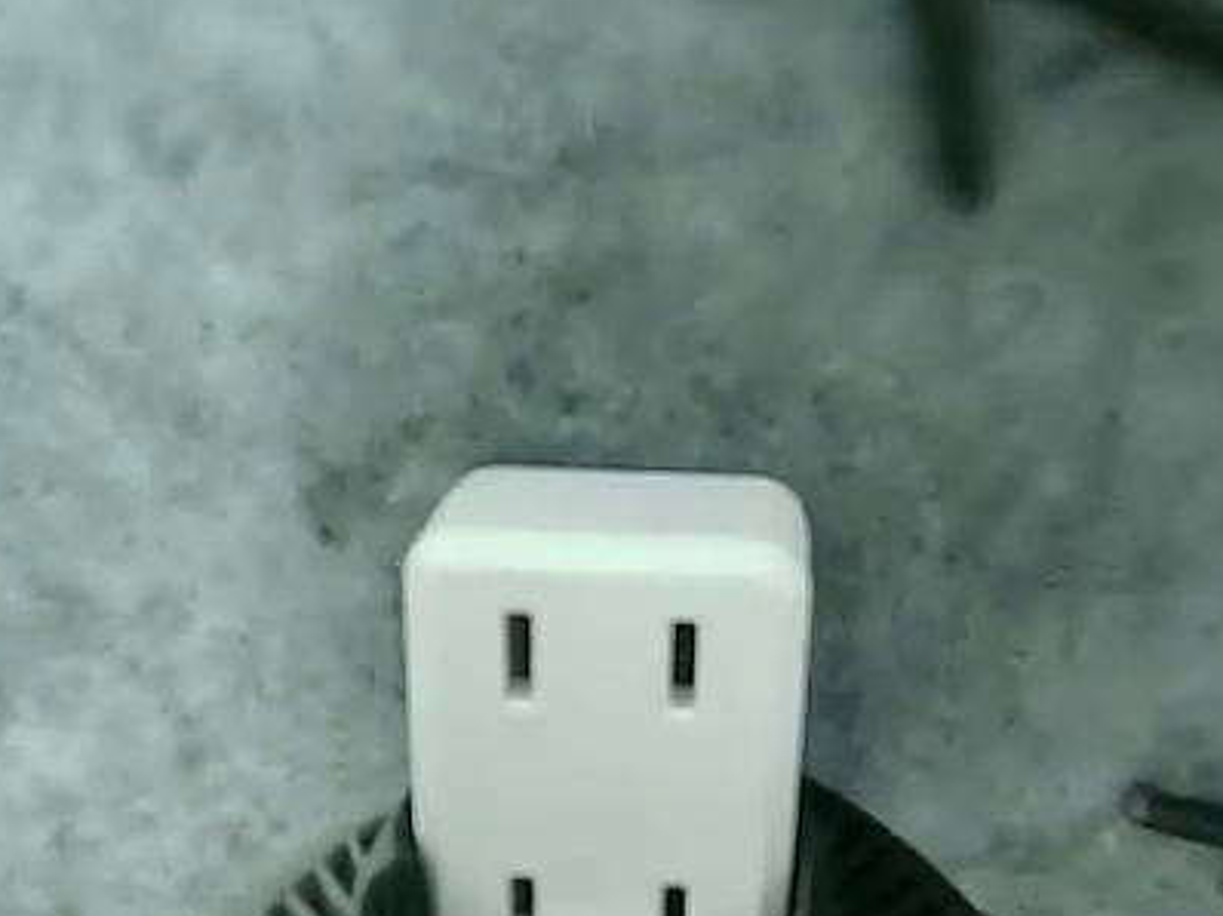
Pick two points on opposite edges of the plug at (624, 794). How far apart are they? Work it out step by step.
Actual size ~ 3.0 cm
Endpoints: (412, 787), (795, 800)
Size in pixels = sqrt((795 - 412)**2 + (800 - 787)**2) = 383 px
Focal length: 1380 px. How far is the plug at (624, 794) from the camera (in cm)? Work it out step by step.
Distance from the camera = focal length * actual size / size in pixels = 1380 * 3.0 / 383 = 10.8 cm
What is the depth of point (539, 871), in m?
0.11
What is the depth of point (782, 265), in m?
0.11
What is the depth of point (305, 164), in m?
0.11
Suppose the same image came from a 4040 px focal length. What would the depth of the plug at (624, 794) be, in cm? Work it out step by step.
Distance from the camera = focal length * actual size / size in pixels = 4040 * 3.0 / 383 = 31.6 cm
